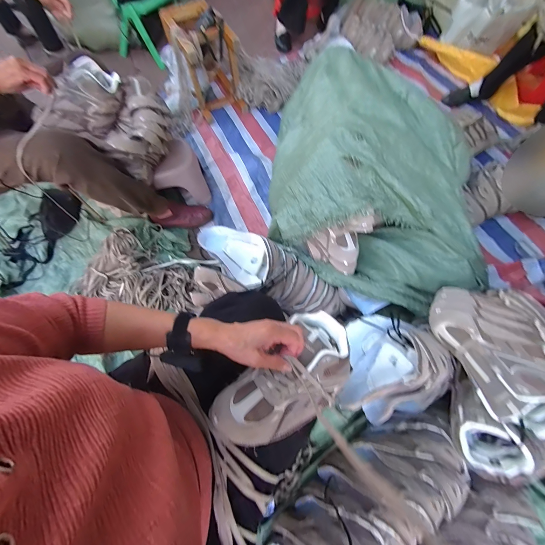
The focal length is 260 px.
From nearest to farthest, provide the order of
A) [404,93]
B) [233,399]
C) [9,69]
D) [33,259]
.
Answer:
[233,399] → [9,69] → [404,93] → [33,259]

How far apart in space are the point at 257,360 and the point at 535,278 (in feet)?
3.236

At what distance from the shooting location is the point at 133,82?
80.1 cm

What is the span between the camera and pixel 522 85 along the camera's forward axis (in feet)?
4.274

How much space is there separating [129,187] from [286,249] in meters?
0.506

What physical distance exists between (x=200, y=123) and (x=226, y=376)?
126.5 centimetres

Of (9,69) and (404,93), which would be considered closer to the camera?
(9,69)

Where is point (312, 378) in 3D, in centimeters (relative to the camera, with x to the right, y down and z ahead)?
(6.5, 17.0, 41.4)

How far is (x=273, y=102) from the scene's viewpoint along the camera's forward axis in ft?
4.289

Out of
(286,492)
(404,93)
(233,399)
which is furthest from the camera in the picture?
(404,93)

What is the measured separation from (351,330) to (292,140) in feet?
2.159

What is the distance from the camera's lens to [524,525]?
0.515 metres

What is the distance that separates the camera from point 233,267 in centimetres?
79.7

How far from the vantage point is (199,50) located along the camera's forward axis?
3.673 ft

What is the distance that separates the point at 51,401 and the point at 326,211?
62.1cm

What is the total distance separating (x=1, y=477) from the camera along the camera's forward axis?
15.2 centimetres

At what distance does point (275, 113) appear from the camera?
132.7 cm

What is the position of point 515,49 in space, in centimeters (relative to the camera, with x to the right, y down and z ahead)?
(89.3, -81.8, 95.1)

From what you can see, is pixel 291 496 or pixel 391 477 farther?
pixel 291 496

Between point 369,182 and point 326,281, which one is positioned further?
point 326,281

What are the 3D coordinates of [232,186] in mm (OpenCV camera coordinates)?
(-176, -379, 1146)

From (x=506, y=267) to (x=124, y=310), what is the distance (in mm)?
1104

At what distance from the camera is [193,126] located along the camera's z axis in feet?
4.258
